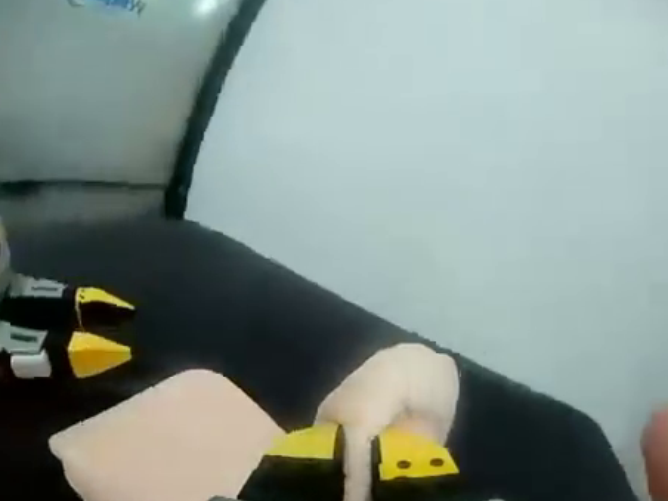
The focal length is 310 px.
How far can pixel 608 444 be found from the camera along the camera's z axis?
1.103 ft

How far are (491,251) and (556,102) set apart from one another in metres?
0.358

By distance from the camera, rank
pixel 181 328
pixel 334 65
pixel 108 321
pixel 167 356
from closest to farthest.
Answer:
1. pixel 108 321
2. pixel 167 356
3. pixel 181 328
4. pixel 334 65

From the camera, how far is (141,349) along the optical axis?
285mm

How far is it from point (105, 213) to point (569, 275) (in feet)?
3.680

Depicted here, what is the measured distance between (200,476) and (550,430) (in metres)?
0.519

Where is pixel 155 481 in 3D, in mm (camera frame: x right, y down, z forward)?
(-133, 157, 149)

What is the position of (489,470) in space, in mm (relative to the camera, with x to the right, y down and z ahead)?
(175, 251, 260)

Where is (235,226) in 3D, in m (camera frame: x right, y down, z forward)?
(-0.266, -0.067, 0.820)

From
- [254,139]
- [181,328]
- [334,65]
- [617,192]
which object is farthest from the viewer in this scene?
[254,139]

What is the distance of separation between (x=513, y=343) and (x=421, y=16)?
77.0 cm

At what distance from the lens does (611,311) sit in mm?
444

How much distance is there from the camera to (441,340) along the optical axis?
612 mm

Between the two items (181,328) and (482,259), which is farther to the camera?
(482,259)

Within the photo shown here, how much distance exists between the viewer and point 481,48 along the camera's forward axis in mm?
524

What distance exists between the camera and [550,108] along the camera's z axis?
47.8 centimetres

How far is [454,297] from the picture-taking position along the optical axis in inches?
23.50

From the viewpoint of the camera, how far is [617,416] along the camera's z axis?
1.373 ft

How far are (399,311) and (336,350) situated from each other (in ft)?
0.809

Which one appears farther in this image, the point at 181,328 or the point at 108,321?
the point at 181,328

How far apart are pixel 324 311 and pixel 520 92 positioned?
1.976 ft

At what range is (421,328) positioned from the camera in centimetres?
63.0

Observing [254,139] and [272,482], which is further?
[254,139]
